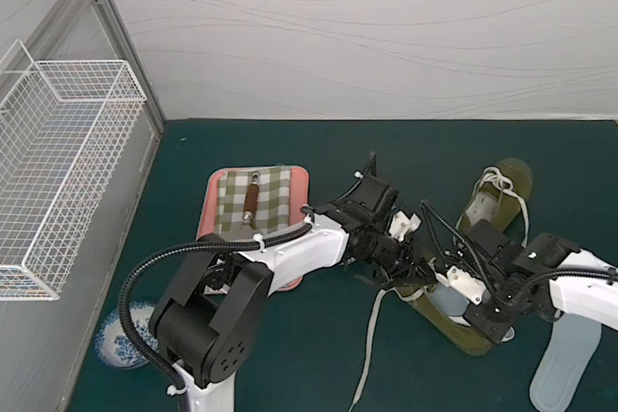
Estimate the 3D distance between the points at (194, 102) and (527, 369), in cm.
93.2
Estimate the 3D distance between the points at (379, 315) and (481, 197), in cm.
32.9
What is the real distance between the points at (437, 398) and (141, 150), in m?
0.88
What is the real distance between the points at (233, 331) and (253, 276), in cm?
5.5
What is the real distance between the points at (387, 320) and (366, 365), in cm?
8.9
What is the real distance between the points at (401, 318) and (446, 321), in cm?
9.1
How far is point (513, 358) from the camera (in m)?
0.87
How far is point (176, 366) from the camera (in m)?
0.53
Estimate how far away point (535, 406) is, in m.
0.82
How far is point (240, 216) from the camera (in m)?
1.04
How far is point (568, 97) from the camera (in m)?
1.21
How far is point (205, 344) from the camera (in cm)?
49.4
